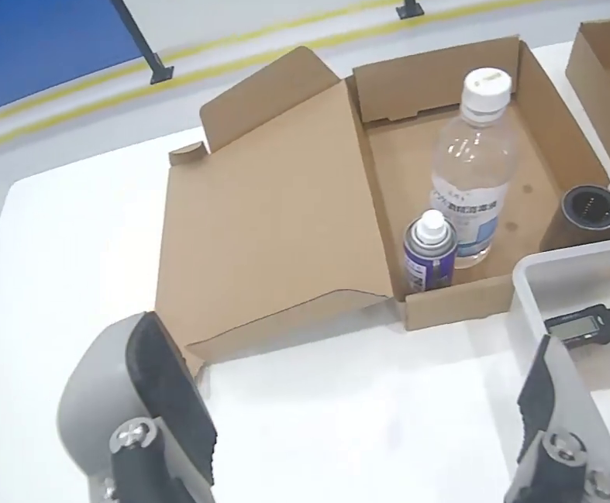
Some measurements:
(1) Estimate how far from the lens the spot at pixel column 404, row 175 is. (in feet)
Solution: 1.5 feet
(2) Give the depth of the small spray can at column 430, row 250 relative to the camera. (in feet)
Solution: 0.9 feet
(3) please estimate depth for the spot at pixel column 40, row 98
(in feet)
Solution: 8.6 feet
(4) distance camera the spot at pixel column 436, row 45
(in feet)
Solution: 6.5 feet
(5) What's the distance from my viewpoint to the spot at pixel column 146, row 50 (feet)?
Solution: 7.9 feet
